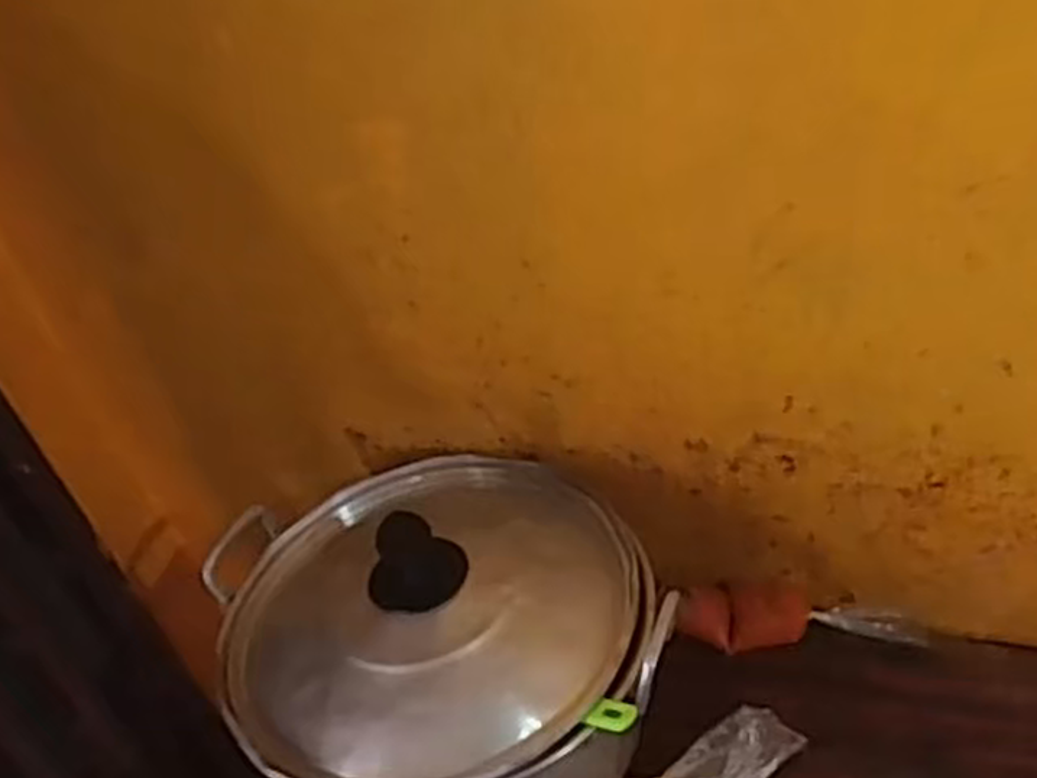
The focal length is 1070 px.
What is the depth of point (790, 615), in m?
0.77
